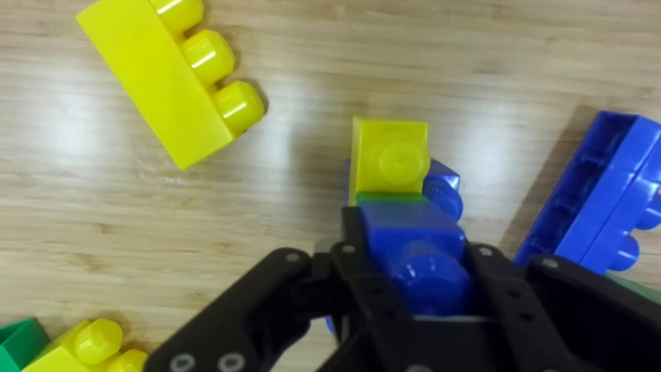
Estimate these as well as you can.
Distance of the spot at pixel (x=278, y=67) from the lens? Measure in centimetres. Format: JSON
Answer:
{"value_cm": 23.1}
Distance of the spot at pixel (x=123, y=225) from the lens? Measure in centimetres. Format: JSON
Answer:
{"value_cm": 25.9}
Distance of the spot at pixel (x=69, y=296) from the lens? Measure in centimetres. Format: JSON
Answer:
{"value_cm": 27.3}
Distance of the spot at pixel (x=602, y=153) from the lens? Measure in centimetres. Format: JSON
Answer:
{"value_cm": 22.5}
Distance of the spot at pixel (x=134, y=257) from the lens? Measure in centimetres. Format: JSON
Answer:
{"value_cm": 26.6}
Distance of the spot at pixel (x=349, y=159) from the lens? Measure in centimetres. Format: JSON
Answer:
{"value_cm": 24.9}
